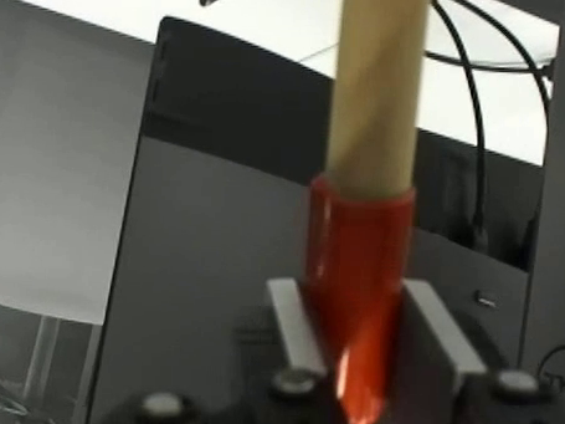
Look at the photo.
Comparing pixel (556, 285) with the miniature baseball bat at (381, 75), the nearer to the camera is the miniature baseball bat at (381, 75).
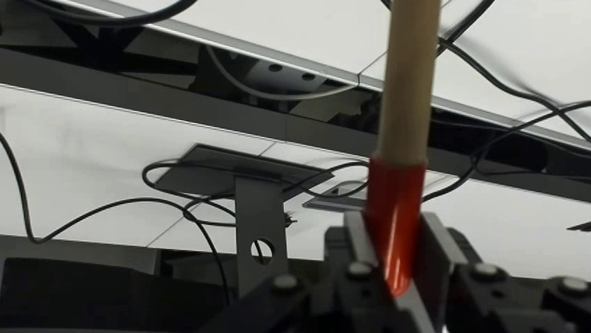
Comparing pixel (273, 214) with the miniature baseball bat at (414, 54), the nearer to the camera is the miniature baseball bat at (414, 54).
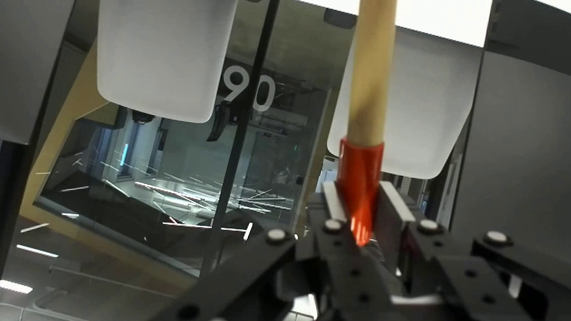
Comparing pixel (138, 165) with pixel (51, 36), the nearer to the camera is pixel (51, 36).
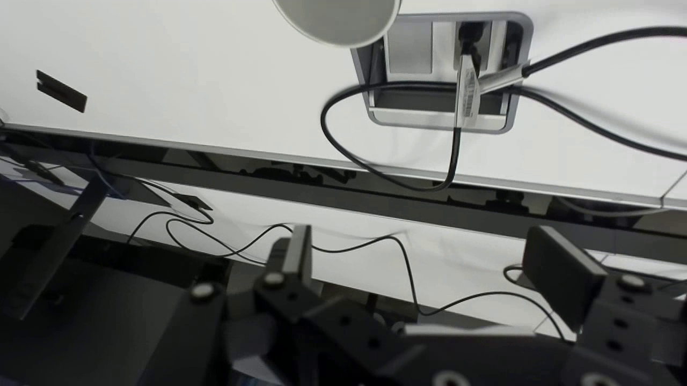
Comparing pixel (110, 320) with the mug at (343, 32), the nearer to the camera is the mug at (343, 32).
